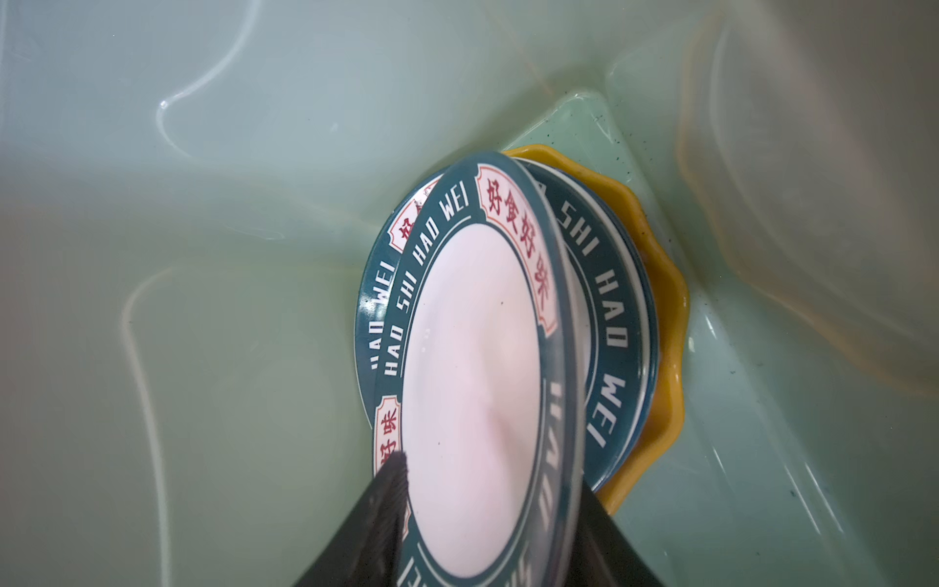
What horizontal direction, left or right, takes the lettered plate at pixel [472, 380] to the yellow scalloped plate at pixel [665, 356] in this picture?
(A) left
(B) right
B

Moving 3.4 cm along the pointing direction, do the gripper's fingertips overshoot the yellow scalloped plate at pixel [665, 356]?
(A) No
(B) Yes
A

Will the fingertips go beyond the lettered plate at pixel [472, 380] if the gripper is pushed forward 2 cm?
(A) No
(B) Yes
A

